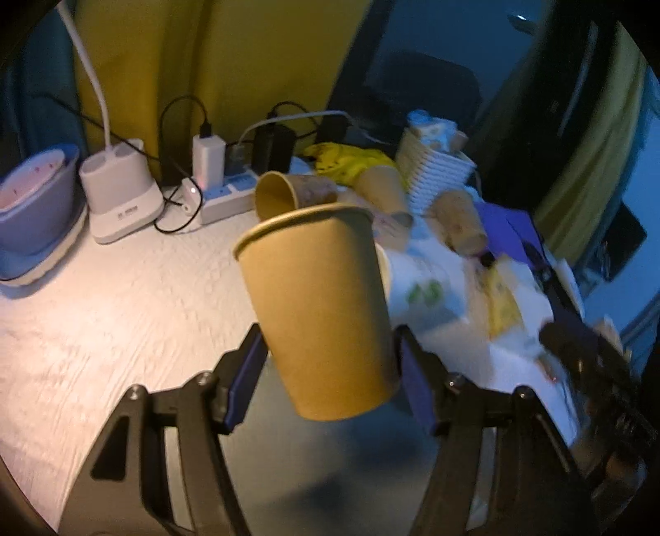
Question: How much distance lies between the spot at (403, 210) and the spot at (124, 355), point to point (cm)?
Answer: 32.6 cm

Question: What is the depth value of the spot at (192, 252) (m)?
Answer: 0.234 m

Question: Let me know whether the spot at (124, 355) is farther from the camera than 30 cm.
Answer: no

